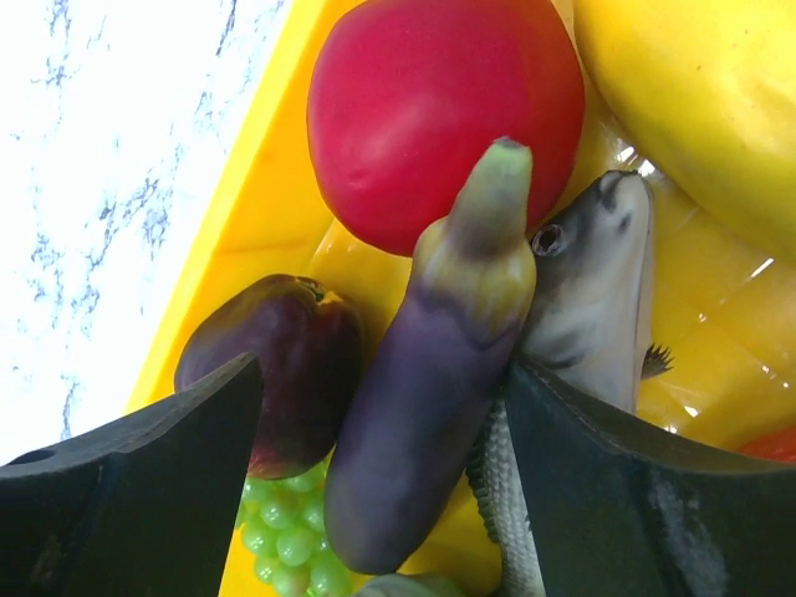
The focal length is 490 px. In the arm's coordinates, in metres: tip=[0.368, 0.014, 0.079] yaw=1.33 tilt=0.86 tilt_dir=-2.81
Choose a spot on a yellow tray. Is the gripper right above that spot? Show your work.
Yellow tray: pixel (725, 314)
Where the gripper would land: (381, 365)
Offset right in the picture ≈ 0.088 m
Offset up in the picture ≈ 0.013 m
Picture right, in the arm's axes = (cos(yaw), sin(yaw)) = (cos(1.33), sin(1.33)) = (0.238, 0.971)
Picture up, in the arm's axes = (-sin(yaw), cos(yaw)) = (-0.971, 0.238)
Move = offset right × picture right + offset up × picture up = 0.088 × (0.238, 0.971) + 0.013 × (-0.971, 0.238) = (0.008, 0.089) m
New position = tip + move = (0.368, 0.014) + (0.008, 0.089) = (0.376, 0.103) m
Length of the move = √(0.008² + 0.089²) = 0.089 m
Lined up (within 0.02 m)? 0.089 ≥ 0.02, so no
